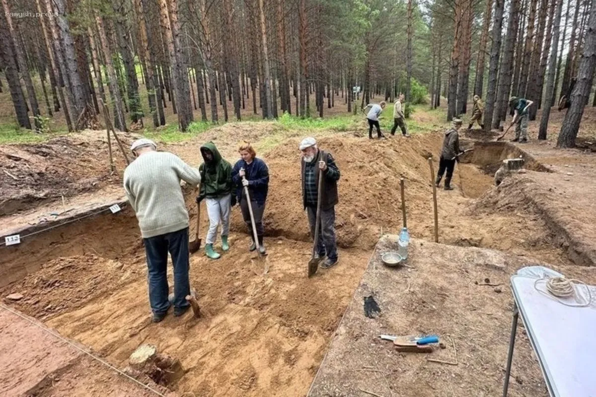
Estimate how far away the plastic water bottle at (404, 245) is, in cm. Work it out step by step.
Opposite edges: (406, 227), (402, 259)
Actual size ≈ 37.7 cm
Size in pixels = √((406 - 402)² + (259 - 227)²) = 32 px
Focal length ≈ 310 px
Depth = focal length · actual size / size in pixels = 310 · 37.7 / 32 = 365.2 cm
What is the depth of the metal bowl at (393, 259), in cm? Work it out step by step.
Opposite edges: (381, 259), (403, 259)
Actual size ≈ 25.3 cm
Size in pixels = 403 - 381 = 22 px
Depth = focal length · actual size / size in pixels = 310 · 25.3 / 22 = 356.5 cm
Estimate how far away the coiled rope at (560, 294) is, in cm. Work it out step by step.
Opposite edges: (533, 284), (594, 297)
Actual size ≈ 30.9 cm
Size in pixels = √((594 - 533)² + (297 - 284)²) = 62 px
Depth = focal length · actual size / size in pixels = 310 · 30.9 / 62 = 154.5 cm
